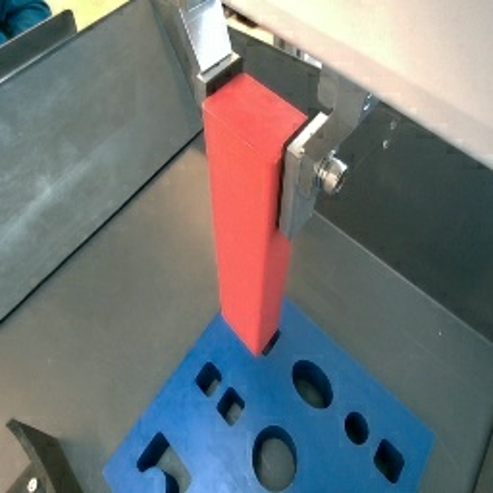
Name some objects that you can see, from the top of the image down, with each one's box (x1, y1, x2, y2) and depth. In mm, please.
1. blue board with holes: [104, 300, 433, 493], 299 mm
2. black metal bracket: [6, 420, 83, 493], 292 mm

